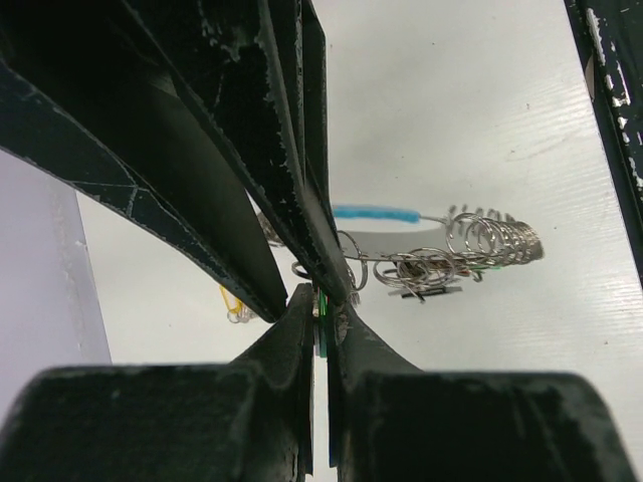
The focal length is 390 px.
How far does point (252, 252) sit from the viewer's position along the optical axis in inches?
4.21

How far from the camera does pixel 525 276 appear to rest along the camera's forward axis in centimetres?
34.6

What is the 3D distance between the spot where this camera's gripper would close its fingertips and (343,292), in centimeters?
3.4

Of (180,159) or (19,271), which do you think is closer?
(180,159)

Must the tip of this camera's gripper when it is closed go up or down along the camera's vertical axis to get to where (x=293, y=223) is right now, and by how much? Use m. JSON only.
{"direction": "up", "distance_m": 0.023}

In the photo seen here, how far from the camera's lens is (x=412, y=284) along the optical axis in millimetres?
391

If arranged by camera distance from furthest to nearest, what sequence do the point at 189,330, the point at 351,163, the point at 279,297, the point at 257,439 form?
1. the point at 189,330
2. the point at 351,163
3. the point at 279,297
4. the point at 257,439

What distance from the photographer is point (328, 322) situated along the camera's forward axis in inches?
4.15

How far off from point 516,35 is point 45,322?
0.70 m

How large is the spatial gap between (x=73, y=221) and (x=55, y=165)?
0.69 meters

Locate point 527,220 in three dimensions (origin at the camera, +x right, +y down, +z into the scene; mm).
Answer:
(176, -17, 342)

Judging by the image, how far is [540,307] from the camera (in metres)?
0.34

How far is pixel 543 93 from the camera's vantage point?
330mm

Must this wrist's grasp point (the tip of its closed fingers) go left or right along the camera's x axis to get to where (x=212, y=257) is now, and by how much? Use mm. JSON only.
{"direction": "left", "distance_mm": 25}

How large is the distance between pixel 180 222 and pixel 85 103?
0.092ft

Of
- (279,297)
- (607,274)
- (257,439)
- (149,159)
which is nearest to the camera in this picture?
(257,439)

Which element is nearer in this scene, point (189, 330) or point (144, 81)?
point (144, 81)

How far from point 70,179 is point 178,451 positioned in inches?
2.34

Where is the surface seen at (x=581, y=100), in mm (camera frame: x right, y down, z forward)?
(208, -114, 318)

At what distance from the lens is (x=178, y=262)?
544 mm

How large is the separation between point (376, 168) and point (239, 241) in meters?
0.32

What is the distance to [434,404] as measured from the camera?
0.03 meters

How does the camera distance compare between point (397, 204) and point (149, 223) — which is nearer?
point (149, 223)

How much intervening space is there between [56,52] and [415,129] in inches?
13.90

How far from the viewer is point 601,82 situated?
1.019ft

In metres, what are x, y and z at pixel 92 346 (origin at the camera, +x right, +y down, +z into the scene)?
(-0.380, 0.173, 0.628)

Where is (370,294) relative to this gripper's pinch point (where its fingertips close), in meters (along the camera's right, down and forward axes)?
(0.047, 0.038, 0.266)
